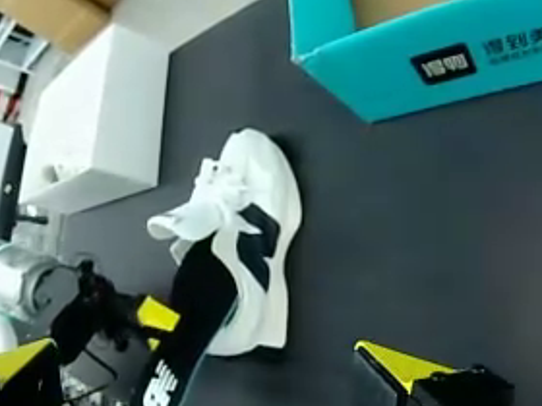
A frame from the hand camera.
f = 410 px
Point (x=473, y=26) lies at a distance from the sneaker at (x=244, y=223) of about 32 centimeters.
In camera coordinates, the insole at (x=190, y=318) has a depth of 42 centimeters.
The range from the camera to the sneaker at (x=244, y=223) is 47 centimeters.
